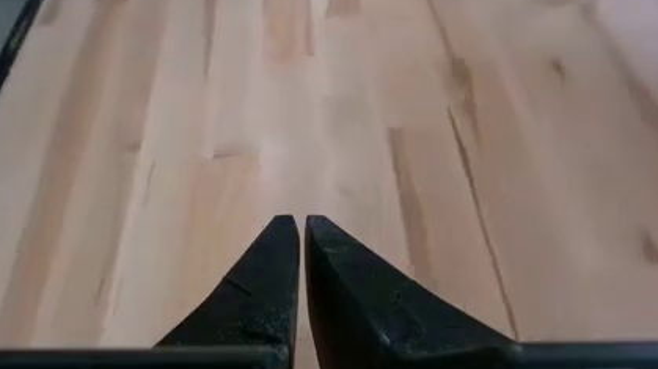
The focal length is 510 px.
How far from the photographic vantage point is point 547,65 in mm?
387

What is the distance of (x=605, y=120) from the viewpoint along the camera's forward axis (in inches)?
13.93

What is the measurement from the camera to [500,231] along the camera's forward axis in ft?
1.016

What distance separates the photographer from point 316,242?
9.3 centimetres

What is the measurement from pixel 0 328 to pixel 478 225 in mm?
288

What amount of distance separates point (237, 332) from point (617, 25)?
434mm

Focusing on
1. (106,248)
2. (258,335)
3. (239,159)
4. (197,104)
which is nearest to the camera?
(258,335)

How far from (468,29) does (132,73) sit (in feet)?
0.907

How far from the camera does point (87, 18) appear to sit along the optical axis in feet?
1.527

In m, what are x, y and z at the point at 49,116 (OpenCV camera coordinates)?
(-0.227, -0.054, 0.388)

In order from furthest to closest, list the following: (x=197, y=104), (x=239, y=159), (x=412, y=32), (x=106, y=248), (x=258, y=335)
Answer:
(x=412, y=32) → (x=197, y=104) → (x=239, y=159) → (x=106, y=248) → (x=258, y=335)

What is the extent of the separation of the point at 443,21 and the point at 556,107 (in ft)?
0.384

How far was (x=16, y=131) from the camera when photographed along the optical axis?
380mm

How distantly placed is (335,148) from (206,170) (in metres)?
0.089

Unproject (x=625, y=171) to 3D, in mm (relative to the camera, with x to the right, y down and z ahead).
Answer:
(175, -8, 329)

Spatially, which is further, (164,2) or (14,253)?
(164,2)

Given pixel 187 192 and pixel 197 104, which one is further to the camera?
pixel 197 104

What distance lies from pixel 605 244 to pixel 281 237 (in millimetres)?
263

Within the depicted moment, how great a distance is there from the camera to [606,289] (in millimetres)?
287

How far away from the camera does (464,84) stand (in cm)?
38.1

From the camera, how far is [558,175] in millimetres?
331

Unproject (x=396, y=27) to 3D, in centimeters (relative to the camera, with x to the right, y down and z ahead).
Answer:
(5.4, -12.9, 42.4)

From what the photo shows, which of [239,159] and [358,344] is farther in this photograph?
[239,159]
